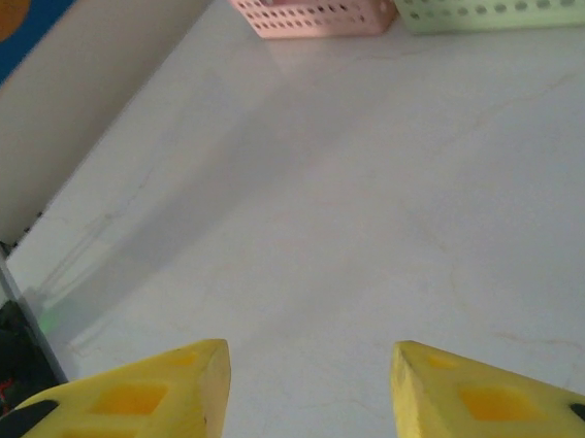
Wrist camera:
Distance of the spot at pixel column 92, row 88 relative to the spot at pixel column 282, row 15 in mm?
421

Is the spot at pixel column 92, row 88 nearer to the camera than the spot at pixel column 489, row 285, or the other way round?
spot at pixel column 489, row 285

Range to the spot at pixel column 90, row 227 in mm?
516

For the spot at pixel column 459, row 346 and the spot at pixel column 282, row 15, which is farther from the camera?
spot at pixel column 282, row 15

